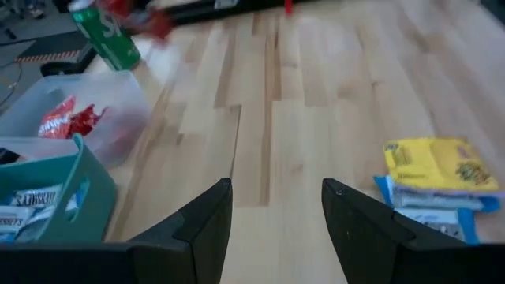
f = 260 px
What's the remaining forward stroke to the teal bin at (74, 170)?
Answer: 11.7 cm
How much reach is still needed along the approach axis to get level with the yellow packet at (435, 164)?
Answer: 11.9 cm
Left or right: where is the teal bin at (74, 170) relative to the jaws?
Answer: left
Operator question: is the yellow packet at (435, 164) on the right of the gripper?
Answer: yes
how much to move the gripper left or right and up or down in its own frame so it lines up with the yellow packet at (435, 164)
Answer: right: 15.8 cm, down: 4.3 cm
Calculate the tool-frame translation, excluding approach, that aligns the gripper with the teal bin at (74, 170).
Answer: left: 17.9 cm, down: 4.9 cm
